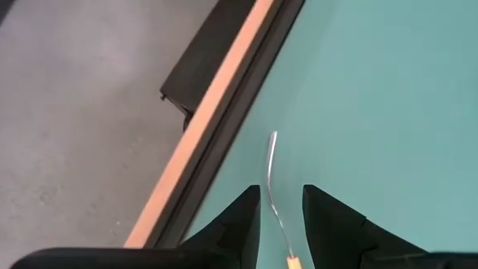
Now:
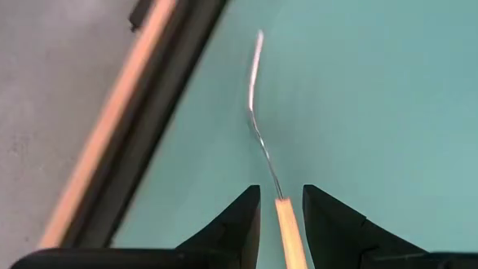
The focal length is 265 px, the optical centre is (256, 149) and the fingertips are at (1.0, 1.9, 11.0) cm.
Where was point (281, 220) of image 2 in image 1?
out of view
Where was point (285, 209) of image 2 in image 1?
[294, 264]
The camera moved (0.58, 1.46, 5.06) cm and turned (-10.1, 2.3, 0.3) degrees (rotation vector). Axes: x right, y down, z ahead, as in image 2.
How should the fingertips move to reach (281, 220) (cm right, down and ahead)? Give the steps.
Same point in image 1: out of view, so can't triangulate
Depth ~ 14.9 cm
Right of the camera = (x - centre x) * depth / focal length = (281 - 256) * 14.9 / 265 = 1.4 cm
Down from the camera = (y - centre y) * depth / focal length = (220 - 149) * 14.9 / 265 = 4.0 cm
From the fingertips = (right, down, depth) - fingertips = (1.4, 4.0, 14.9) - (1.0, 1.9, 11.0) = (0.4, 2.1, 3.9) cm
Between the fingers? no
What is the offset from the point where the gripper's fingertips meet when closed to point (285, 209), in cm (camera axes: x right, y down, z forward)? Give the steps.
Same point in image 1: (294, 264)
Lens distortion: small
With the camera's turn undone = (294, 264) rotated by (10.1, -2.3, -0.3) degrees = (282, 211)
Disparity in x = 282 - 285 = -3 px, too small to triangulate
Depth ~ 14.9 cm
Right of the camera = (x - centre x) * depth / focal length = (285 - 256) * 14.9 / 265 = 1.6 cm
Down from the camera = (y - centre y) * depth / focal length = (209 - 149) * 14.9 / 265 = 3.4 cm
From the fingertips = (right, down, depth) - fingertips = (1.6, 3.4, 14.9) - (1.0, 1.9, 11.0) = (0.6, 1.5, 3.9) cm
Between the fingers? no
